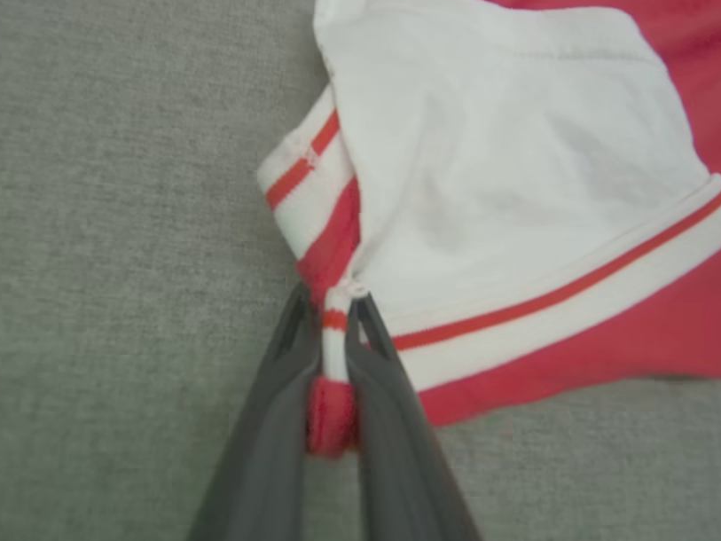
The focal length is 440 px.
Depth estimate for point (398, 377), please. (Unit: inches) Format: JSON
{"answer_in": 3.0}
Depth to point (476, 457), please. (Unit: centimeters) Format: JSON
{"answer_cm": 10.8}
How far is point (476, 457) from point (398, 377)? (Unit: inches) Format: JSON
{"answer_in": 1.9}
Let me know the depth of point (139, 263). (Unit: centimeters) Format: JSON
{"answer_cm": 10.3}
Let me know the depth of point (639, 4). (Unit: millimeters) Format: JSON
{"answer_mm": 178}
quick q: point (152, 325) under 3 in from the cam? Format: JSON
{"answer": false}
